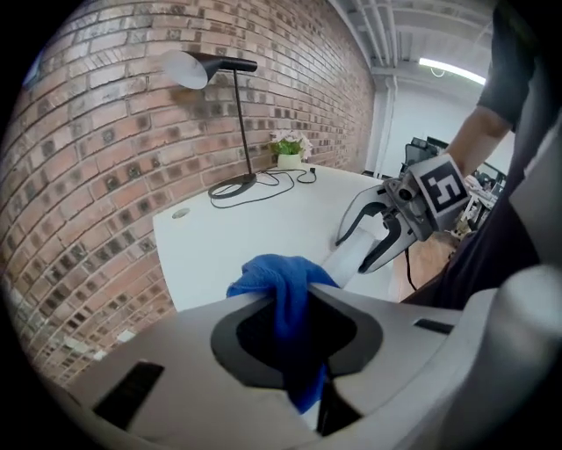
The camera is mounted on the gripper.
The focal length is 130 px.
How far is the blue cloth at (285,281) from where the picture was taken?
9.6 centimeters
Estimate how far from the lens the spot at (347,156) is.
163.8 centimeters
Which one is more distant from the lens: the spot at (215,120) or the spot at (395,296)?
the spot at (215,120)
